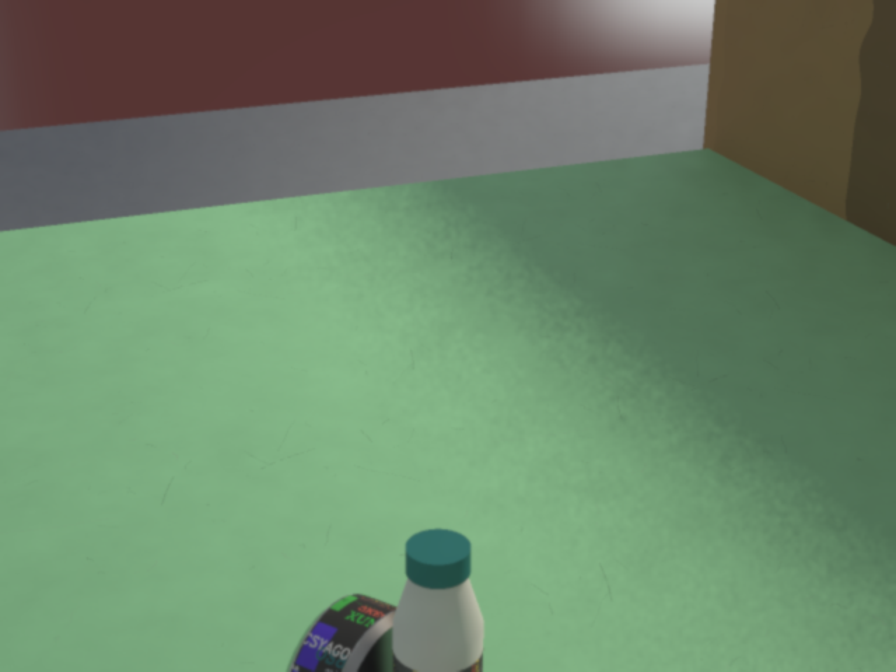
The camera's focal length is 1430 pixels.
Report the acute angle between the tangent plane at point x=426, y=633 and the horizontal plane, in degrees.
73°

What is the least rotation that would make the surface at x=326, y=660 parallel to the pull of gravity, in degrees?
52°

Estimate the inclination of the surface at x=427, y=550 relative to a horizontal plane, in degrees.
0°

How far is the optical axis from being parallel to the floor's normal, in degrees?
66°

